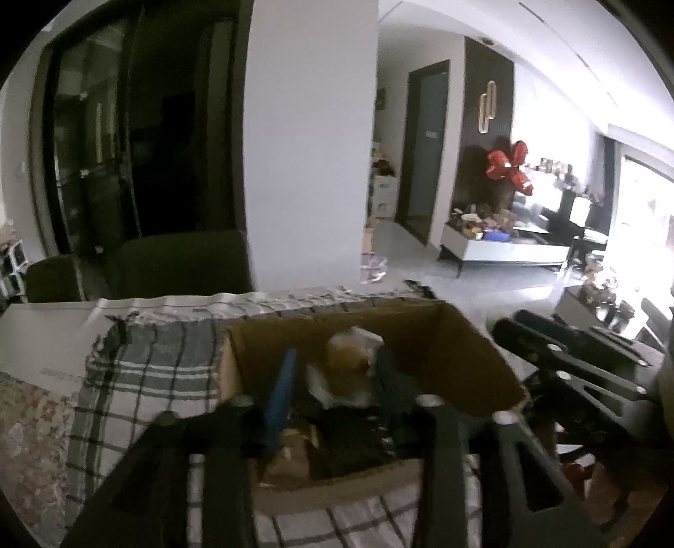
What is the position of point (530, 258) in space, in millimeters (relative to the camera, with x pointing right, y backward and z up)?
(2174, -2246, 311)

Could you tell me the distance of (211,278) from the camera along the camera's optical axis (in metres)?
0.554

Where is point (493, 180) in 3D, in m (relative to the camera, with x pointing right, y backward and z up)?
(1.578, -2.056, 1.050)

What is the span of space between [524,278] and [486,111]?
1787 millimetres

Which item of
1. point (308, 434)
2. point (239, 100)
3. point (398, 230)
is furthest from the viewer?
point (398, 230)

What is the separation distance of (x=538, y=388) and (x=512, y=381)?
31.2 centimetres

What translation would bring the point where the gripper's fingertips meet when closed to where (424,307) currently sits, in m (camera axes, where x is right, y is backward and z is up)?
(0.097, -0.134, 0.012)

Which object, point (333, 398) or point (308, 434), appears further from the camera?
point (308, 434)

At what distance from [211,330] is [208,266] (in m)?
0.190

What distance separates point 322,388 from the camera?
12.2 cm

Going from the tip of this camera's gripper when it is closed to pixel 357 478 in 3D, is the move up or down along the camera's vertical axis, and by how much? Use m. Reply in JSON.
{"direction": "down", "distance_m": 0.075}

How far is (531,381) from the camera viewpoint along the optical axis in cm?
38.5

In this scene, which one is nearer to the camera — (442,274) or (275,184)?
(275,184)

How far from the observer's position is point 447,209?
89.20 inches

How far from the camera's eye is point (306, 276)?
1446 millimetres

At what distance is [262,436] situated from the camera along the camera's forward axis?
0.223ft

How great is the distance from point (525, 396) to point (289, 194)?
1.216m

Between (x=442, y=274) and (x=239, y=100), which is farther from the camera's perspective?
(x=442, y=274)

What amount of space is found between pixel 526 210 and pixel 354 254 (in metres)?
2.390

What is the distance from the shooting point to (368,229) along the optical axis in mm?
1831

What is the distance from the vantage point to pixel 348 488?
0.438ft

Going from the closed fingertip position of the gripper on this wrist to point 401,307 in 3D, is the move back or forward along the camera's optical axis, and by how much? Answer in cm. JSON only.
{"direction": "forward", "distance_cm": 12.9}

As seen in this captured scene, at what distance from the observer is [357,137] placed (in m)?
1.096

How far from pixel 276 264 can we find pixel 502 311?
69.06 inches

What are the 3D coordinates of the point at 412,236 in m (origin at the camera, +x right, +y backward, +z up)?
(0.942, -2.988, 0.609)

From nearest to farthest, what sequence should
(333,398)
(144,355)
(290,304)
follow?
(333,398) < (144,355) < (290,304)

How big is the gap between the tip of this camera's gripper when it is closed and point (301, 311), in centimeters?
36.7
